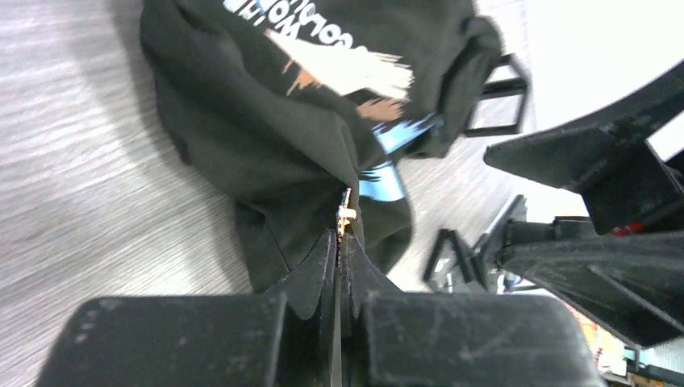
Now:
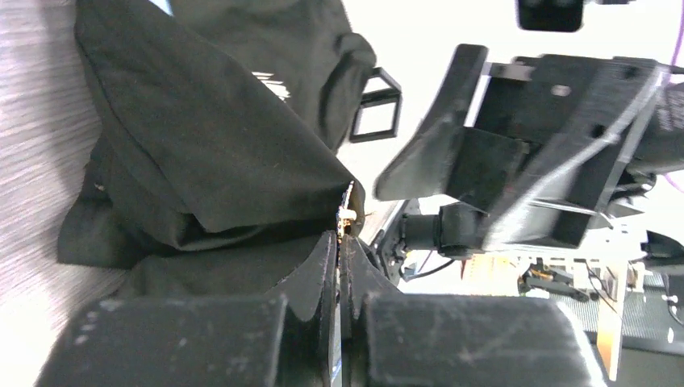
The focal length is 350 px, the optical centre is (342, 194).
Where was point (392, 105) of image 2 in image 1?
[518, 97]
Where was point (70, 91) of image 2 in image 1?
hidden
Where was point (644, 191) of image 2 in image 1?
out of view
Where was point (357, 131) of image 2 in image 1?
[473, 125]
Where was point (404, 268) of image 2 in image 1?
[503, 279]
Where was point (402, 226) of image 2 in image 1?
[507, 231]
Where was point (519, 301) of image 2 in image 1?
on the gripper
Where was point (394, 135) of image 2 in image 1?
[516, 131]
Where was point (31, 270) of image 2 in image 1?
[178, 237]
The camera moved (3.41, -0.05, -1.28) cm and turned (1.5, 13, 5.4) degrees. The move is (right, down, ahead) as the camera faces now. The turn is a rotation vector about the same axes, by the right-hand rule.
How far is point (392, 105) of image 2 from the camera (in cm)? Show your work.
Same point in image 1: (518, 97)
Lens distortion: small
Corrected for the turn = (518, 97) rotated by (-1.5, -13, -5.4) degrees = (418, 103)
Disparity in x = 418 - 392 = 26 px
Pixels from centre = 418 - 342 = 76 px
Depth = (focal length * move right - pixels from centre * move ahead) / disparity = (350 * 3.41 - 76 * (-1.28)) / 26 = (1193.5 - (-97.28)) / 26 = 1290.78 / 26 = 49.6 cm
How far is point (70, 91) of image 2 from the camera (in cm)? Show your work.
Same point in image 1: hidden, so can't triangulate
Estimated depth: about 20.3 cm
